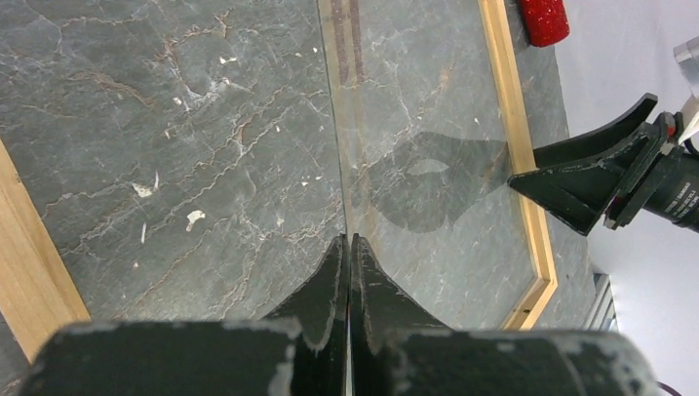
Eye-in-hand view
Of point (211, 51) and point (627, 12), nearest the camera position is point (211, 51).
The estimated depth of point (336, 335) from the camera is seven centimetres.
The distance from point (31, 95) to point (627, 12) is fifty-nine centimetres.
